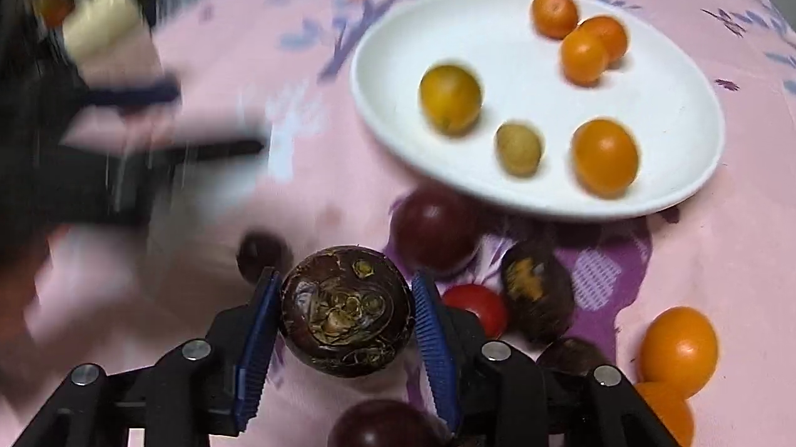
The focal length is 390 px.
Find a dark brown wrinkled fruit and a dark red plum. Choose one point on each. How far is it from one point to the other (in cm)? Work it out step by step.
Dark brown wrinkled fruit: pixel (346, 311), depth ≈ 10.5 cm
Dark red plum: pixel (433, 226), depth ≈ 15.4 cm
Difference across the image ≈ 4.0 cm
Depth difference = 15.4 - 10.5 = 4.9 cm
Total distance = √(difference across the image² + depth difference²) = √(4.0² + 4.9²) = 6.3 cm
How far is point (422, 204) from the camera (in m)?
0.160
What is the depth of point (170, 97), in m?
0.209
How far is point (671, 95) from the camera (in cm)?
20.1
